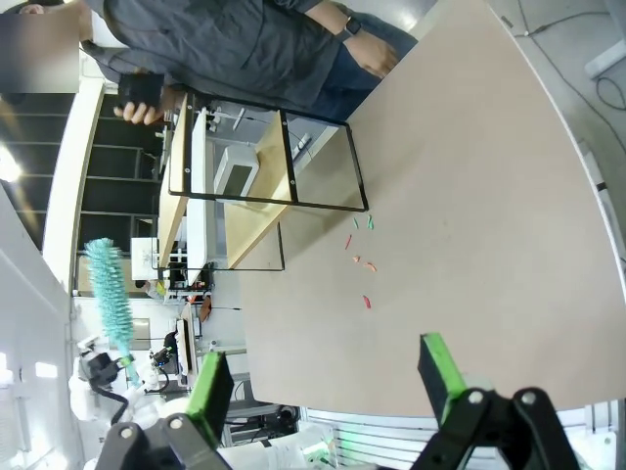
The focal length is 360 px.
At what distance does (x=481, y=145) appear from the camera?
0.44 metres

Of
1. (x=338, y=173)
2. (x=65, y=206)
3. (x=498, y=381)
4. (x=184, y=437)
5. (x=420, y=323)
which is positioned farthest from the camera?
(x=65, y=206)

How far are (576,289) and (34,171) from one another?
5185 mm

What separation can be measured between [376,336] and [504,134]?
43.0cm

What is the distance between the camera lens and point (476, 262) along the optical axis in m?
0.45

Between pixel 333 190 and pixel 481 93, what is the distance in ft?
1.28

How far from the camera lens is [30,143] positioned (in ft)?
11.83

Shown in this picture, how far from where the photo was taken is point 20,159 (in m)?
3.53

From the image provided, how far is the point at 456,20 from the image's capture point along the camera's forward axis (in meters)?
0.44

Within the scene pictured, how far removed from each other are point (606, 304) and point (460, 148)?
304 millimetres

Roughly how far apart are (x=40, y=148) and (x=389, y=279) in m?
4.97

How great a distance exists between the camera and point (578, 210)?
30.1 cm

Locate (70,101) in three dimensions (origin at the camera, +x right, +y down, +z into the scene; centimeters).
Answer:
(-327.5, -200.3, 389.0)

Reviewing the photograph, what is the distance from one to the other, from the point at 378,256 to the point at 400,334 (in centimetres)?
16.3

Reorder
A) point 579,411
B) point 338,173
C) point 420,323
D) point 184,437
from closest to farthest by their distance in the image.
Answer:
point 184,437
point 579,411
point 420,323
point 338,173

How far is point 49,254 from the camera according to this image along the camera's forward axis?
3.64 metres

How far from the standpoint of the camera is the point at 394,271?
63.2 cm

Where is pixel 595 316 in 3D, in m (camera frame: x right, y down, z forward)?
(0.297, 0.073, 0.277)

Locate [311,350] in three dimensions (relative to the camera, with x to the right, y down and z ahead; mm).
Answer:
(11, 267, 893)

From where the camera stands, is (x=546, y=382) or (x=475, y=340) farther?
(x=475, y=340)

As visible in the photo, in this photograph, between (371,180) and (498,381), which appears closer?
(498,381)

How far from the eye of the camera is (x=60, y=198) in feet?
12.36

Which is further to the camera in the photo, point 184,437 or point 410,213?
point 410,213
